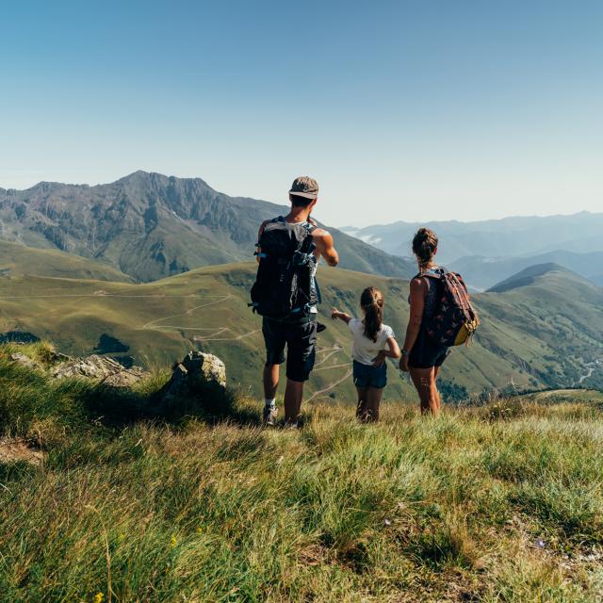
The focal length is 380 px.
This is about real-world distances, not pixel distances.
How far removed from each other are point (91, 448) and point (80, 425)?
1.59 m

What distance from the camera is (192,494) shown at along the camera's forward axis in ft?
10.1

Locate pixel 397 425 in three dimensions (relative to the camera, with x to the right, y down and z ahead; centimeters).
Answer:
(147, 190, 588)

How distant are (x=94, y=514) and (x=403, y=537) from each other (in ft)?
7.68

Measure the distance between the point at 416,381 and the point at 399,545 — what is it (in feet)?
14.4

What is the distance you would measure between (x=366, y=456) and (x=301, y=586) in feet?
5.98

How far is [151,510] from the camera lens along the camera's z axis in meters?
2.78

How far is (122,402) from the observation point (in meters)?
6.39

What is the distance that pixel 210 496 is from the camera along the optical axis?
10.2 ft

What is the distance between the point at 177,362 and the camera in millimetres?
8750

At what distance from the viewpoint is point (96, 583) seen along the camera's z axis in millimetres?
2033

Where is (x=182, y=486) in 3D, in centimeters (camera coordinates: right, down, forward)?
(-99, 154, 319)

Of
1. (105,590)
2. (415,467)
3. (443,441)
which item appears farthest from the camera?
(443,441)

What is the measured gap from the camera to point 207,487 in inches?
127

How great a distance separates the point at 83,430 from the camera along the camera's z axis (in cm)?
520

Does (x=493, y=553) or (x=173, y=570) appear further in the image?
(x=493, y=553)

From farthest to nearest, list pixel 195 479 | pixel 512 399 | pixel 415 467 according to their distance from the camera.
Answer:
pixel 512 399, pixel 415 467, pixel 195 479

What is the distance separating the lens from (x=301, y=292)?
20.4ft

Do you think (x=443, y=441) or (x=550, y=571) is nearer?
(x=550, y=571)

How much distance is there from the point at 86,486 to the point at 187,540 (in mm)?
1008

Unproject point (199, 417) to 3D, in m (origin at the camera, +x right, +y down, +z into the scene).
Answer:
(-1.68, 1.91, 6.28)

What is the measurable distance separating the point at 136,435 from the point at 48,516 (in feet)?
6.93

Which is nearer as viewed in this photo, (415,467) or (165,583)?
(165,583)
